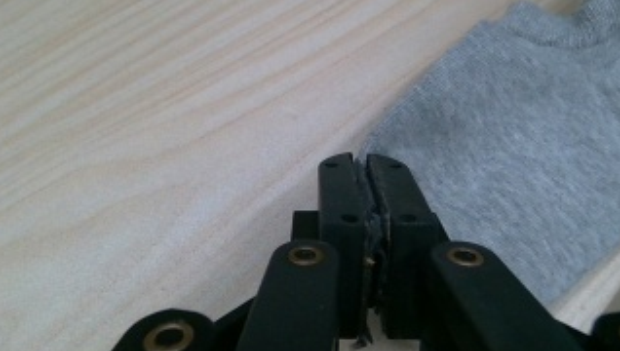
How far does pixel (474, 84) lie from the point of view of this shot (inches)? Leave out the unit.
5.1
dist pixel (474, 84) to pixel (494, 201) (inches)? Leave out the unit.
1.6
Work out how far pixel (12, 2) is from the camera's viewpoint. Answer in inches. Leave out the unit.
6.6
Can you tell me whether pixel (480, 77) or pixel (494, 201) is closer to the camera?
pixel (494, 201)
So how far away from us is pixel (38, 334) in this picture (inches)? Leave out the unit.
4.5
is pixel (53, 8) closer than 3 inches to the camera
no
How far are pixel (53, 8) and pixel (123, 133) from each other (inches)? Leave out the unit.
2.7
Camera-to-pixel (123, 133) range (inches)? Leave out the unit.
5.6
